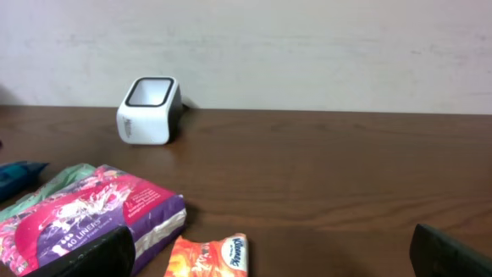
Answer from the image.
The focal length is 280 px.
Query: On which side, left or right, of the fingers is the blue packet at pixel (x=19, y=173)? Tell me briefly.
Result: The answer is left.
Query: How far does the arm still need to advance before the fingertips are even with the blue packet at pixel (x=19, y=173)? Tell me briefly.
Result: That'd be 23.6 cm.
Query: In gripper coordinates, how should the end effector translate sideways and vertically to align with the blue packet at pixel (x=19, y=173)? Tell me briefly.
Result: Shift 32.5 cm left and 10.1 cm down.
